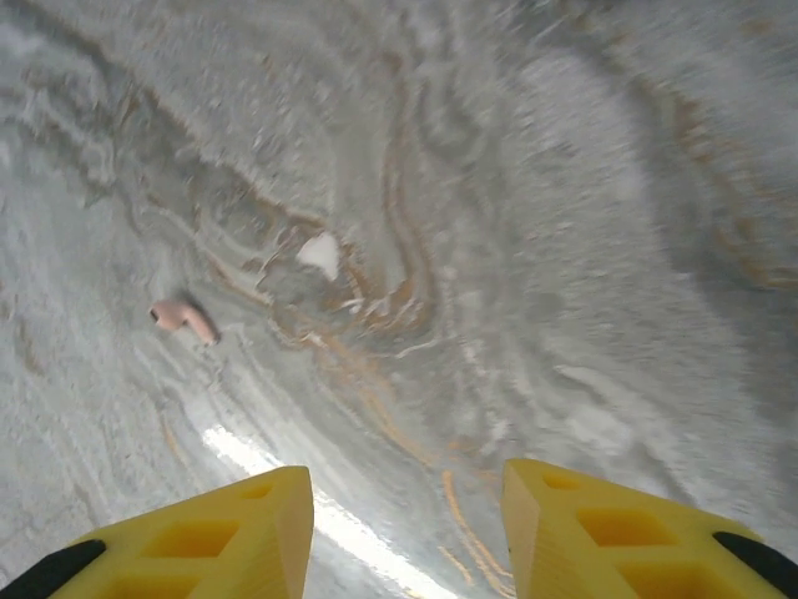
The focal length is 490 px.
- do i go right to grab the loose pale pink earbud at (185, 318)? (Y/N)
- N
- find the forward offset of the loose pale pink earbud at (185, 318) from the fingertips along the gripper's pointing direction
Tell me briefly.
- Close to 13 cm.
